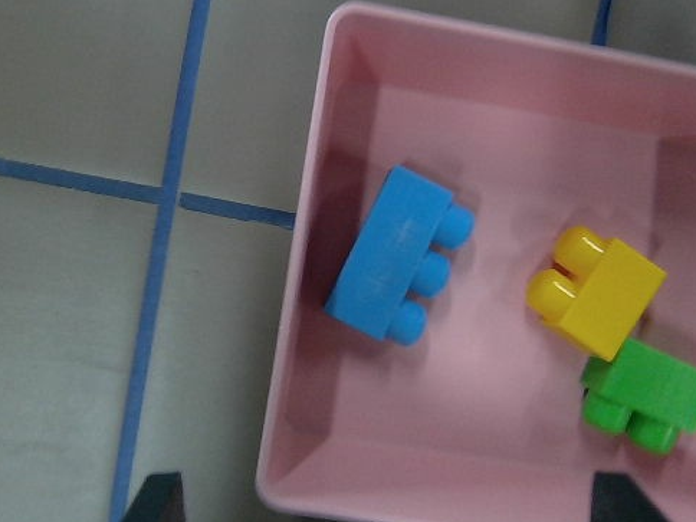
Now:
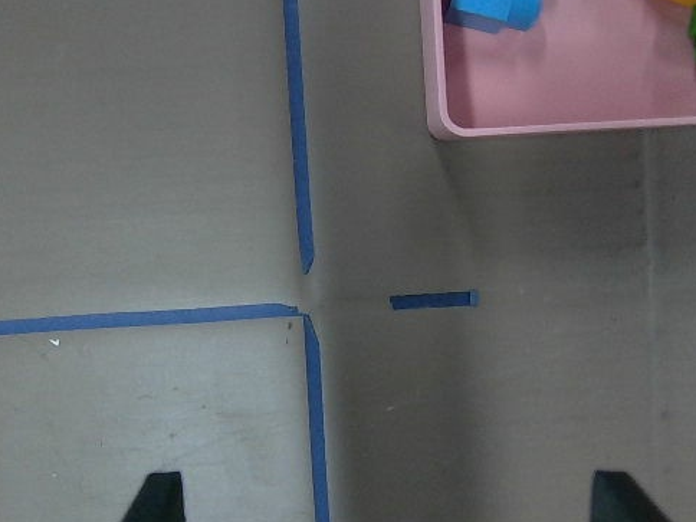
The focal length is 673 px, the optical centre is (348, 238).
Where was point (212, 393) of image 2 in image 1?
out of view
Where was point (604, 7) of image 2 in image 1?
[497, 333]
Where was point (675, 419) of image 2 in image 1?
out of view
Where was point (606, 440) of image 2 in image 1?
out of view
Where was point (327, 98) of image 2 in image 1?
[174, 358]
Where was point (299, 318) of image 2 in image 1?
out of view
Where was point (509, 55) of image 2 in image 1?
[385, 358]
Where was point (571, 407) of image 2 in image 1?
out of view
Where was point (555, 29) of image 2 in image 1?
[440, 343]
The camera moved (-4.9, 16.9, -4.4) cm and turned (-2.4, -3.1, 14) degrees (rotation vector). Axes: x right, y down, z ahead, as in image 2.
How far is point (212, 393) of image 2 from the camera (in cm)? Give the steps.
Same point in image 1: out of view, so can't triangulate
Depth ≈ 46.1 cm
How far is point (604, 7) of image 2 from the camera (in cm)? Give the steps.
Same point in image 1: (497, 333)
Lens distortion: small
Corrected for the turn = (497, 333) rotated by (2.4, 3.1, -14) degrees = (550, 262)
Shift in y = 262 - 7 = 255 px
Pixels from centre = 262 - 238 = 24 px
Depth = (focal length * move down - pixels from centre * move ahead) / shift = (673 * 16.9 - 24 * (-4.4)) / 255 = (11373.7 - (-105.6)) / 255 = 11479.3 / 255 = 45.0 cm
